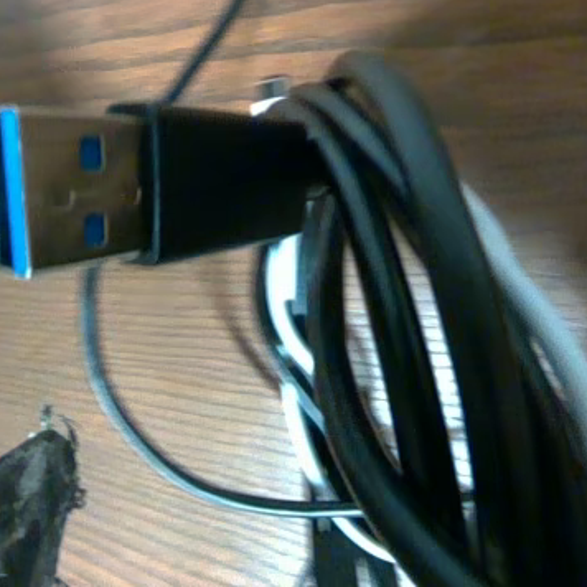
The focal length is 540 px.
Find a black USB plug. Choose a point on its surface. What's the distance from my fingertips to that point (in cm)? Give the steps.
Where the fingertips would meet: at (272, 484), depth: about 9.5 cm
Black USB plug: at (152, 183), depth: about 8.2 cm
Forward = object depth - fingertip depth = 8.2 - 9.5 = -1.3 cm
Right of the fingertips: about -1.8 cm
Down from the fingertips: about -5.1 cm
Total distance = sqrt(forward^2 + right^2 + down^2) = sqrt((-1.3)^2 + (-1.8)^2 + (-5.1)^2) = 5.6 cm
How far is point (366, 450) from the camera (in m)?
0.08
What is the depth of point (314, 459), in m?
0.16
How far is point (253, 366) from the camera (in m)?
0.18
